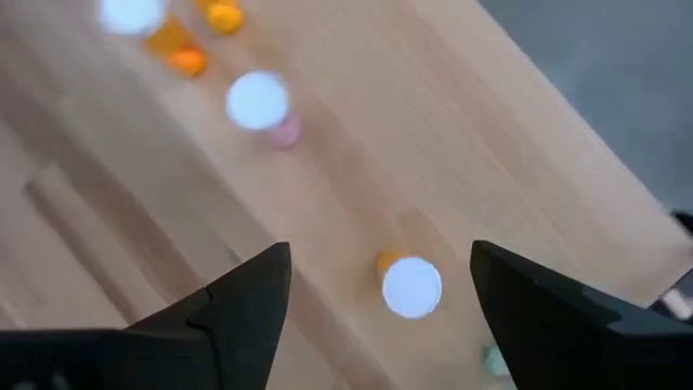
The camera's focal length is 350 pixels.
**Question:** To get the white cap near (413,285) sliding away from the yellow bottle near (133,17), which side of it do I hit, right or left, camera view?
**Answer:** left

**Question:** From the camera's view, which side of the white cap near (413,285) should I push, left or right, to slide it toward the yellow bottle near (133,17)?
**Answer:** right

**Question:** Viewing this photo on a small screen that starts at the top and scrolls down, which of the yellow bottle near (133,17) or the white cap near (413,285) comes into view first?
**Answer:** the yellow bottle

